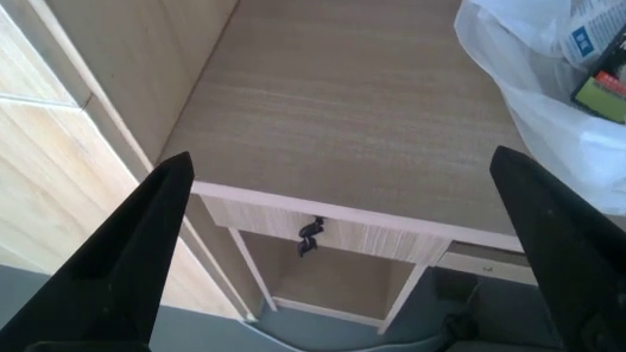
### depth from camera for the keyed drawer at x=309, y=234
~0.397 metres

### Work out how far the bag at x=571, y=113 is from the camera's viewpoint.
~0.302 metres

### Estimate how far from the lens the surface at x=231, y=239 is.
~0.618 metres

### what depth is the surface at x=235, y=1 at
~0.515 metres

